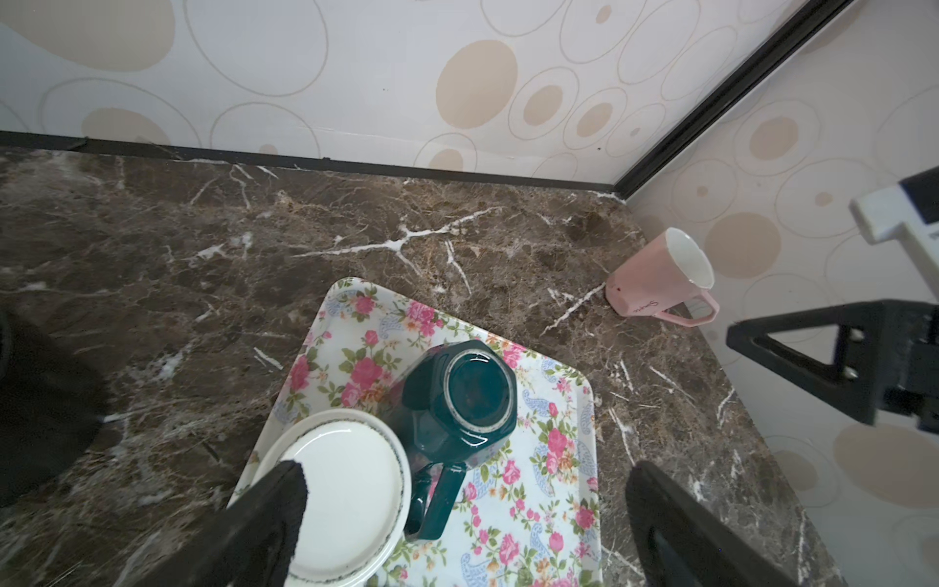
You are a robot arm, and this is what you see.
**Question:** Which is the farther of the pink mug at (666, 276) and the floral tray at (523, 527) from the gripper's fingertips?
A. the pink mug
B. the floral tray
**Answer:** A. the pink mug

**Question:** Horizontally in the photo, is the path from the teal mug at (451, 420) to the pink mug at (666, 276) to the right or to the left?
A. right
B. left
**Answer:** A. right

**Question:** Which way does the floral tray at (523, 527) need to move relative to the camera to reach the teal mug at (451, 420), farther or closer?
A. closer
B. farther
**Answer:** A. closer

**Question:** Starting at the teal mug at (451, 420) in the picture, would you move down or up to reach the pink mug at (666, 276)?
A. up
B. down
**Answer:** A. up

